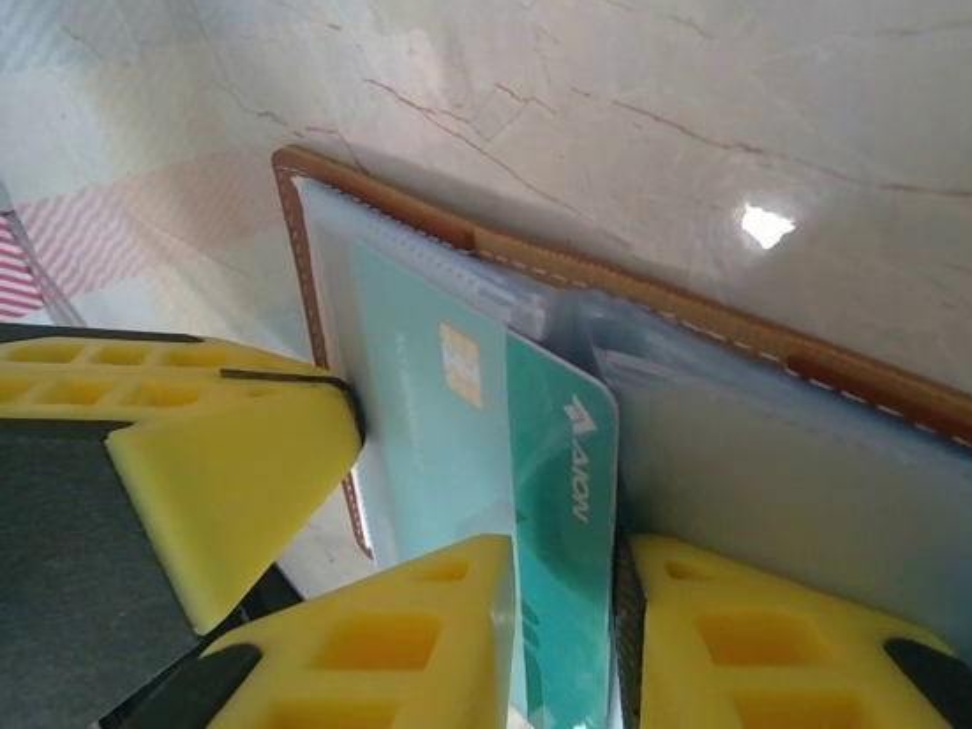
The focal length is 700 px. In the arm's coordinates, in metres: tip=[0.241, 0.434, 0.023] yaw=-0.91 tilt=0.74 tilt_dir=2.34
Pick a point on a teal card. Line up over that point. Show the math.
Teal card: pixel (496, 438)
Spot straight below the gripper: (567, 569)
Gap right in the image ≈ -0.013 m
Gap up in the image ≈ 0.014 m
Image right, in the arm's axes = (cos(yaw), sin(yaw)) = (cos(-0.91), sin(-0.91)) = (0.614, -0.790)
Image up, in the arm's axes = (-sin(yaw), cos(yaw)) = (0.790, 0.614)
Move = gap right × image right + gap up × image up = -0.013 × (0.614, -0.790) + 0.014 × (0.790, 0.614) = (0.003, 0.019) m
Goal = tip + move = (0.241, 0.434) + (0.003, 0.019) = (0.244, 0.453) m
Distance to move = √(0.003² + 0.019²) = 0.019 m
Already lined up (within 0.02 m)? 0.019 < 0.02, so yes
